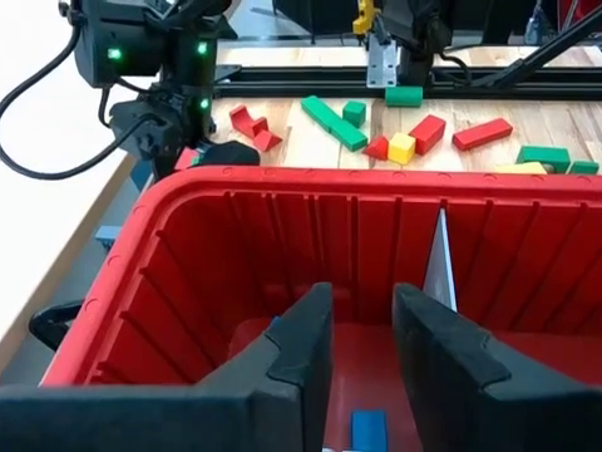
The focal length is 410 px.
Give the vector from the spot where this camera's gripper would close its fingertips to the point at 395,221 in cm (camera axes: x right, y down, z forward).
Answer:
(5.5, -2.3, 19.6)

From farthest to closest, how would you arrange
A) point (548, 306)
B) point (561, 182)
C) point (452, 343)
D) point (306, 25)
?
point (306, 25) > point (548, 306) > point (561, 182) > point (452, 343)

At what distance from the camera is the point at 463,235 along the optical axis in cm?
30.3

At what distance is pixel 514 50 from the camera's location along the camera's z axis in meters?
0.75

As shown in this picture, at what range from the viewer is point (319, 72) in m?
0.75

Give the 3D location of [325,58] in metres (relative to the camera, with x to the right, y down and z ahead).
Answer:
(0.049, -0.331, 0.801)

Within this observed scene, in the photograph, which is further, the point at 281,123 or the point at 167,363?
the point at 281,123

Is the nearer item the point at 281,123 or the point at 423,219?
the point at 423,219

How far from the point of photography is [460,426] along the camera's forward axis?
0.06m

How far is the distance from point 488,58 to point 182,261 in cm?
71.2

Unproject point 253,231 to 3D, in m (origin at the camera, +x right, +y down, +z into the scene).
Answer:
(-0.037, 0.005, 0.330)

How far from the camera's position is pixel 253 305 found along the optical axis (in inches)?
15.93

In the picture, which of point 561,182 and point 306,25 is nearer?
point 561,182

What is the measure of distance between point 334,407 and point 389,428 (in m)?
0.05

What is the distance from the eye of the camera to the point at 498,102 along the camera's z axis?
26.08 inches

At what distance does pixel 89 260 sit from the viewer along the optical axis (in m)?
0.52

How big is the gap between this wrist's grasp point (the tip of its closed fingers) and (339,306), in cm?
30.4

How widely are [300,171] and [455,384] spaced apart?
25.3cm

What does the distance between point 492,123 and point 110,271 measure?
572 millimetres

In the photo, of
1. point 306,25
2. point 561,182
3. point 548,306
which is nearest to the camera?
point 561,182

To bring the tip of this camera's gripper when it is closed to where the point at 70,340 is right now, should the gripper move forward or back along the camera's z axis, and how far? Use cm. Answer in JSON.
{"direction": "forward", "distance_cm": 12.1}

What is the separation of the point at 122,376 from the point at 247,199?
14.3cm

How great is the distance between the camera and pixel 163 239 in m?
0.30

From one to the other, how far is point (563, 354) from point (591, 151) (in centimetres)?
34.8

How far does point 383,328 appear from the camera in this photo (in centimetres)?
42.2

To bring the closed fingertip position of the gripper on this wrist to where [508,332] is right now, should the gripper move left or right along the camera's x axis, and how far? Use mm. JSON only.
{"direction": "right", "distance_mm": 191}

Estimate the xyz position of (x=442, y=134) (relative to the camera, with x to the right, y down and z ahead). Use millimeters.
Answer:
(219, -141, 619)
